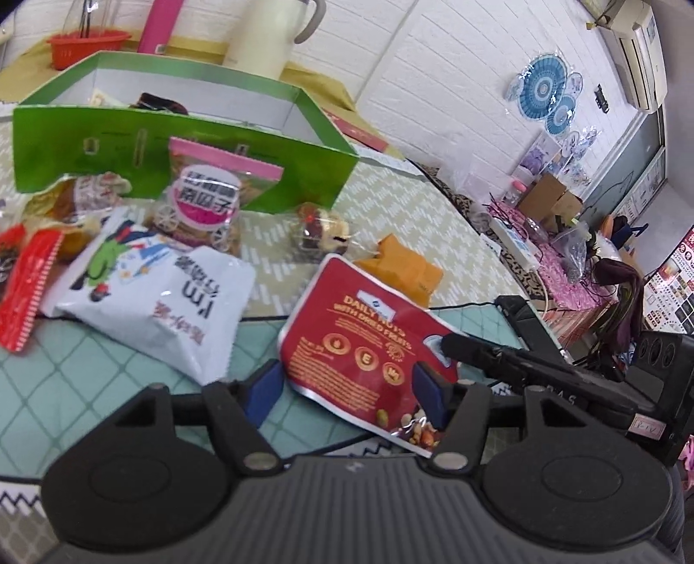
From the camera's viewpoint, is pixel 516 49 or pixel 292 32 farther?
pixel 516 49

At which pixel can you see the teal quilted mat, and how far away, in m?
(86, 381), 0.103 m

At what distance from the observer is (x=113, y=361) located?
0.118 meters

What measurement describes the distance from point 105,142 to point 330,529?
0.772 ft

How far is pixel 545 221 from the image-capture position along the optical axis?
1.316m

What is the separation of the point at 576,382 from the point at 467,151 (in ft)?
3.007

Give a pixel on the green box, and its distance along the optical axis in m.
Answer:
(112, 155), 0.157 m

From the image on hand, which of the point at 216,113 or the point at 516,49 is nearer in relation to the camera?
the point at 216,113

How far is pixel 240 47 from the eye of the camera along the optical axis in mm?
473

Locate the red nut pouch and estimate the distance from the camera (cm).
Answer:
(369, 343), 18.6 cm

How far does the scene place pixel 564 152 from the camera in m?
1.304

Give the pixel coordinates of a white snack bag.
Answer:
[161, 303]

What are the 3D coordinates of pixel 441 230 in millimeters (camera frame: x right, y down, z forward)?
(111, -78, 417)

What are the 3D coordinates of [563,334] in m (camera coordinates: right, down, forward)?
(0.848, 0.191, 1.129)

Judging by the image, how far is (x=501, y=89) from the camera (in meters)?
0.899

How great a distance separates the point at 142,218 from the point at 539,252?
44.74 inches

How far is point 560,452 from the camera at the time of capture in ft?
0.177

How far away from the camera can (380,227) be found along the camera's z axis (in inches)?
13.03

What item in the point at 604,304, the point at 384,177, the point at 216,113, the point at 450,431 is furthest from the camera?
the point at 604,304

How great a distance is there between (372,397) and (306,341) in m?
0.047

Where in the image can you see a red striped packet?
(30,286)

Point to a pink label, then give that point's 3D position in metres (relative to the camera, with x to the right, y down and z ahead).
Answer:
[204,204], at (-0.087, -0.048, 0.164)

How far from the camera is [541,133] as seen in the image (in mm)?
1145
